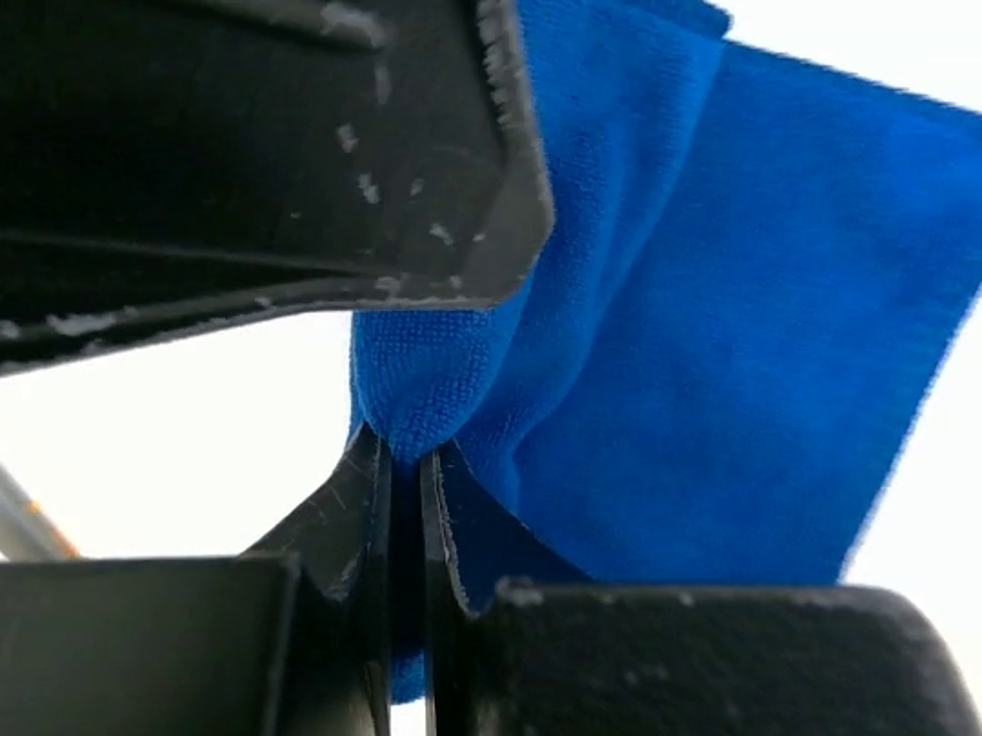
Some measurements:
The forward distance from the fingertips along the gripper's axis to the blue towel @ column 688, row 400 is 1 cm.
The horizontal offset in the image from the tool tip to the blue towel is 6 cm to the right.
